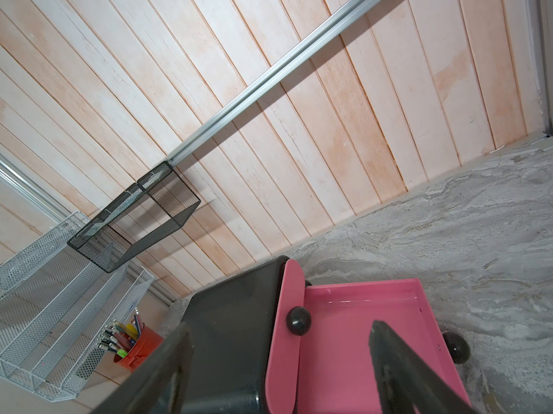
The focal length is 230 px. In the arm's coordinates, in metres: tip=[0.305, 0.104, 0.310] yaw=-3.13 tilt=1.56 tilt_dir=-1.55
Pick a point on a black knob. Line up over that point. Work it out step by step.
Black knob: pixel (298, 321)
Where the gripper would land: below the picture
Error right in the picture ≈ -0.078 m
Error up in the picture ≈ 0.126 m
Picture right, in the arm's axes = (cos(yaw), sin(yaw)) = (cos(-3.13), sin(-3.13)) = (-1.000, -0.012)
Picture up, in the arm's axes = (-sin(yaw), cos(yaw)) = (0.012, -1.000)
Move = error right × picture right + error up × picture up = -0.078 × (-1.000, -0.012) + 0.126 × (0.012, -1.000) = (0.080, -0.125) m
New position = tip + move = (0.305, 0.104) + (0.080, -0.125) = (0.385, -0.021) m
Distance to move = √(0.080² + (-0.125)²) = 0.148 m
Lined up to begin with (within 0.02 m)? 0.148 ≥ 0.02, so no
